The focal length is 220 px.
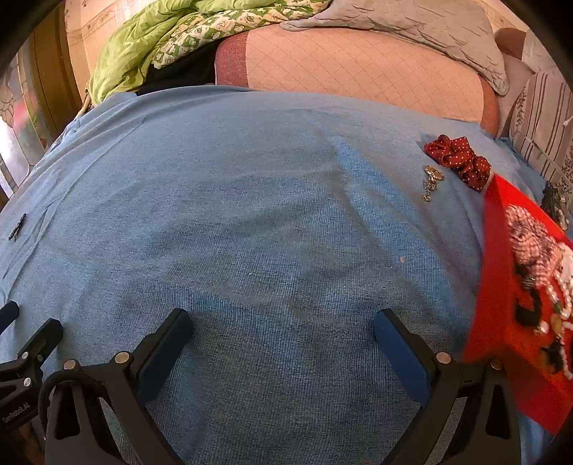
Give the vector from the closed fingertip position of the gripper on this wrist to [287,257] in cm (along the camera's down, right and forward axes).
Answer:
(-3.0, 0.2, 0.2)

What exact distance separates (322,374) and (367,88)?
21.17 inches

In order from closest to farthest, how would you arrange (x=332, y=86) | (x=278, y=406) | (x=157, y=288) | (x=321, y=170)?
(x=278, y=406) → (x=157, y=288) → (x=321, y=170) → (x=332, y=86)

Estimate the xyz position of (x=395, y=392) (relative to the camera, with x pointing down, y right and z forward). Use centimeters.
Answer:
(7.2, 5.6, 8.0)

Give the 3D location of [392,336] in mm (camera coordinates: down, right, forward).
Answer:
(40, 49, 83)

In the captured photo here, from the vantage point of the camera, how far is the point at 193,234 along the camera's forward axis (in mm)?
143

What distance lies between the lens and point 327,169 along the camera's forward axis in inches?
7.33

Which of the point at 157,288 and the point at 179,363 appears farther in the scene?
the point at 157,288

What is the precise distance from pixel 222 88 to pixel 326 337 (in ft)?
1.70

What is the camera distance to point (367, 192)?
16.7 cm

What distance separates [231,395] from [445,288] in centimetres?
13.5

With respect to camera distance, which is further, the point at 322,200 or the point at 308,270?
the point at 322,200

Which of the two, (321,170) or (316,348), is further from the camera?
(321,170)

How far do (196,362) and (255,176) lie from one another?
5.82 inches

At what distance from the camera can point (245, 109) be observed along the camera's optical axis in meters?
0.29

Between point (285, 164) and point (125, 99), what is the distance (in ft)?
1.83

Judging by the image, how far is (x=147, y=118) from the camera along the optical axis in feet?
1.02

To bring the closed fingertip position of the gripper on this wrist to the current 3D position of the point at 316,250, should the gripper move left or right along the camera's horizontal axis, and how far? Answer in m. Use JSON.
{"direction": "right", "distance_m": 0.020}

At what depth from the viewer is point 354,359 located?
0.09 m

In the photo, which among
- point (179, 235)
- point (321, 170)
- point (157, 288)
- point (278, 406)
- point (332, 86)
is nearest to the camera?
point (278, 406)

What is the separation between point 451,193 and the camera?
0.17 meters

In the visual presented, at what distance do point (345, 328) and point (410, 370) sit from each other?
4.3 cm

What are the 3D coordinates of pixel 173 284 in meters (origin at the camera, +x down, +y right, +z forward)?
(0.023, -0.066, 0.120)

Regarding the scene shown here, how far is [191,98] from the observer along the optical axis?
14.27 inches

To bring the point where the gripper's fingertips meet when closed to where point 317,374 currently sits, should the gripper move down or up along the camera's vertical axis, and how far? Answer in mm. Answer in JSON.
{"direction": "down", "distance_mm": 24}

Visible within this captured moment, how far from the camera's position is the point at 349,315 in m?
0.11

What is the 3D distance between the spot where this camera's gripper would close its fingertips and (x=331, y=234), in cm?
5.5
